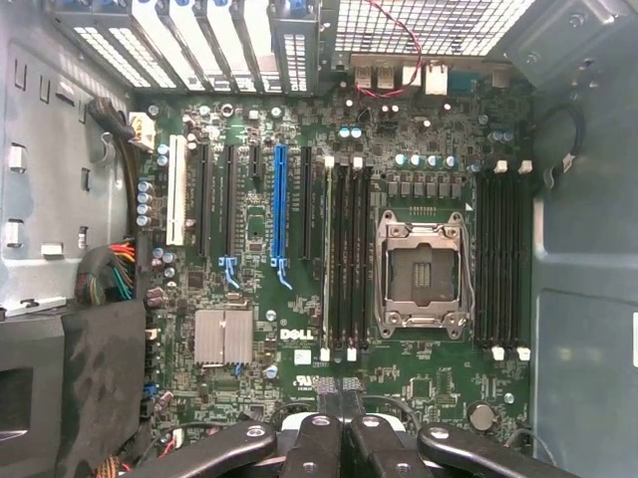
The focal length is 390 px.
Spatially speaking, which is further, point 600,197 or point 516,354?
point 516,354

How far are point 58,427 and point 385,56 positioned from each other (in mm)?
311

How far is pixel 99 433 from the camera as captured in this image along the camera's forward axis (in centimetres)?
23.4

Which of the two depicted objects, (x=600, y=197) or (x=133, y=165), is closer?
(x=600, y=197)

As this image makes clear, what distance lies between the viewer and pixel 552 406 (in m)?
0.292

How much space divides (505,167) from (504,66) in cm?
7.8

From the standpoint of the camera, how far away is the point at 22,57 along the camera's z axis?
0.659 feet

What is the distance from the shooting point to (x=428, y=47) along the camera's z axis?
0.279m

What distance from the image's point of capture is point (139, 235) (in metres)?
0.301

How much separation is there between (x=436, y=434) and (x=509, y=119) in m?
0.304

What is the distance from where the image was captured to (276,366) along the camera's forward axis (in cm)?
31.7

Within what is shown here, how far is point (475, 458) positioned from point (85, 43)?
0.294m

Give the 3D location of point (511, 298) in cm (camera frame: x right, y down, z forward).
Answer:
(15.9, 4.5, 32.1)

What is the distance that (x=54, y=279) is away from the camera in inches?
9.02

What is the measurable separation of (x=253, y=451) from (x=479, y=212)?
0.285 meters

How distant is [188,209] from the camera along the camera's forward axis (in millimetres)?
319

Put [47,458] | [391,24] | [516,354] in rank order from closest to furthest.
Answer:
[47,458]
[391,24]
[516,354]

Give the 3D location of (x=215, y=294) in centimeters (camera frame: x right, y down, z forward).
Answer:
(-8.3, 4.1, 31.8)

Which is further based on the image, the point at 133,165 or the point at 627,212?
the point at 133,165

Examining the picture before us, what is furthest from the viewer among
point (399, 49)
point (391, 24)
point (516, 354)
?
point (516, 354)

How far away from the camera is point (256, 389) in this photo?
316 mm

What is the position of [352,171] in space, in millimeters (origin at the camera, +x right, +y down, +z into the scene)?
(28, -58, 316)

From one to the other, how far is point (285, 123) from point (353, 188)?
77 millimetres
